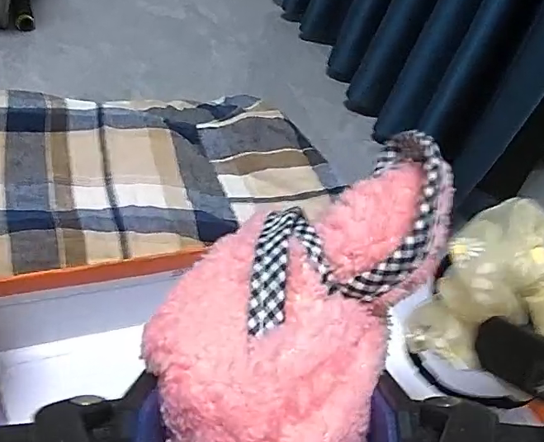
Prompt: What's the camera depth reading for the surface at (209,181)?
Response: 0.399 m.

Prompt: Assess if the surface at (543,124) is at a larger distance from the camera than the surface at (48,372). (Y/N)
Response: Y.

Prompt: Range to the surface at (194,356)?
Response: 0.129 m.

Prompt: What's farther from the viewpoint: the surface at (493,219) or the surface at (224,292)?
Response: The surface at (493,219).

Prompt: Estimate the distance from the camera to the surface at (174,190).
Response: 0.385 m.

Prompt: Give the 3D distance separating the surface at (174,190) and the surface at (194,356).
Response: 0.265 m.

